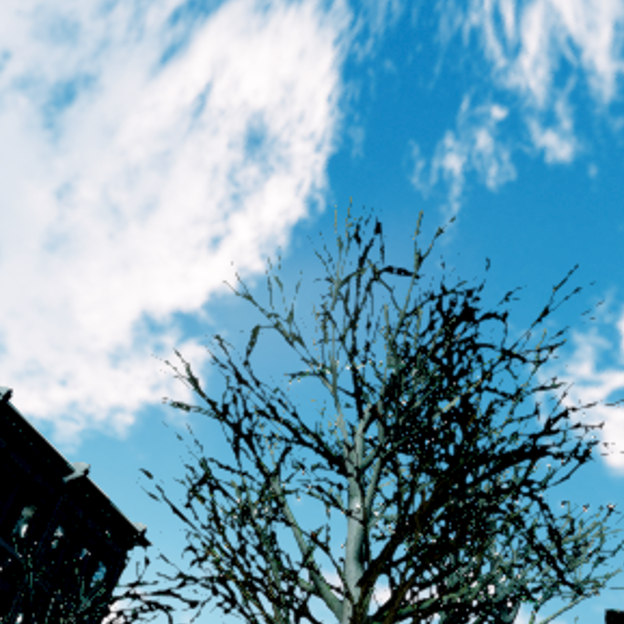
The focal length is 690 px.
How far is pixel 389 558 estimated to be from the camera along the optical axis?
20.7 feet

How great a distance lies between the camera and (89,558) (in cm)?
2732

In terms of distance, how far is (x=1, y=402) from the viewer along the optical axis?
2278cm

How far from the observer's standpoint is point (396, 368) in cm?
727

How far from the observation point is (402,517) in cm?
664

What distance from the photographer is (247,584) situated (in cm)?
615

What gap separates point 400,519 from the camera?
20.7 ft
